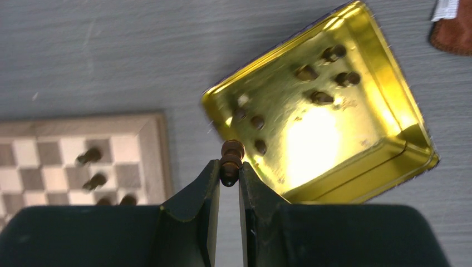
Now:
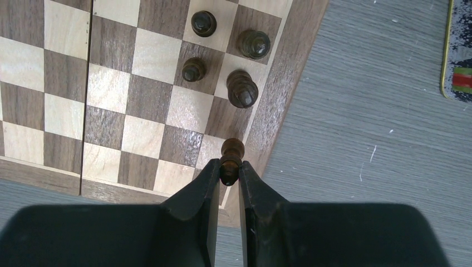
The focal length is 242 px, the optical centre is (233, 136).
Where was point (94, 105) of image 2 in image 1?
out of view
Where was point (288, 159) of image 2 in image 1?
out of view
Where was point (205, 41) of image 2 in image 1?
hidden
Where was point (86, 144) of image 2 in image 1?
out of view
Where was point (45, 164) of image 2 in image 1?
out of view
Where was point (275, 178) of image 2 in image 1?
out of view
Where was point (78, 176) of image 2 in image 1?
out of view
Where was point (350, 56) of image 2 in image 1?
hidden
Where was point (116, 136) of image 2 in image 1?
out of view
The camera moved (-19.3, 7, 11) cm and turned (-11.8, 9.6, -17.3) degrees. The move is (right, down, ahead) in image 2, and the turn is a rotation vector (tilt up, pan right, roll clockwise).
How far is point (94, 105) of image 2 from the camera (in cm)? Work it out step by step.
Same point in image 1: out of view, so can't triangulate
Estimated depth: about 17.4 cm
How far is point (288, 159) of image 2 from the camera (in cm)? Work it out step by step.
Same point in image 1: out of view, so can't triangulate
Estimated depth: about 22.2 cm
